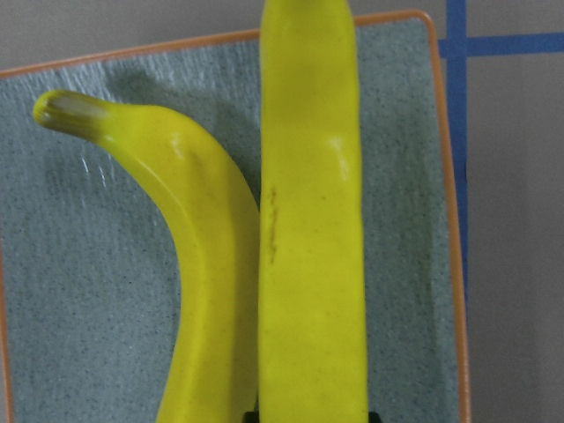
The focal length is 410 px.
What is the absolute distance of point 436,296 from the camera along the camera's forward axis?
6.61 inches

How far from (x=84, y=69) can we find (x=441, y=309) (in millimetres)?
190

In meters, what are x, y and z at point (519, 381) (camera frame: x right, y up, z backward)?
(0.126, -0.089, -0.216)

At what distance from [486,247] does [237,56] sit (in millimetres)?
160

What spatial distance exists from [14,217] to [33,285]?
0.04 m

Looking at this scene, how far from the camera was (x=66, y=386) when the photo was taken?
7.86 inches

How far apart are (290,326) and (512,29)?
19.7 centimetres

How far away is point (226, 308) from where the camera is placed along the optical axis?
171mm

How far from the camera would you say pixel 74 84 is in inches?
7.48

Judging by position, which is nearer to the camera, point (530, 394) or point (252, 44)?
point (252, 44)

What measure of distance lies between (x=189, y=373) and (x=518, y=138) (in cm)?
19.8

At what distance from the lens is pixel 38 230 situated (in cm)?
20.0

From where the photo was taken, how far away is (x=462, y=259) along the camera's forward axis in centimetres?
21.9

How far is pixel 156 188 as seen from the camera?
0.18 meters

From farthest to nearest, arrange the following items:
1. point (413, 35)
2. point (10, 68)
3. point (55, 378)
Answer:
1. point (10, 68)
2. point (55, 378)
3. point (413, 35)

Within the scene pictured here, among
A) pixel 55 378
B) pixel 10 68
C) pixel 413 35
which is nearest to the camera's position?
pixel 413 35

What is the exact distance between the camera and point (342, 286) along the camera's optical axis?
127 millimetres

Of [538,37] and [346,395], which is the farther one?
[538,37]

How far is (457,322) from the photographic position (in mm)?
164

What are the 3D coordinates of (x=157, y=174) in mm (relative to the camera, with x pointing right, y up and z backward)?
(-53, 17, -173)

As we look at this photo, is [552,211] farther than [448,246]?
Yes

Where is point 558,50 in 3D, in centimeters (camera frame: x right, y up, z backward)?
(14.3, 8.4, -21.0)

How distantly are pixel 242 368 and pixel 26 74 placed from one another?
166 mm
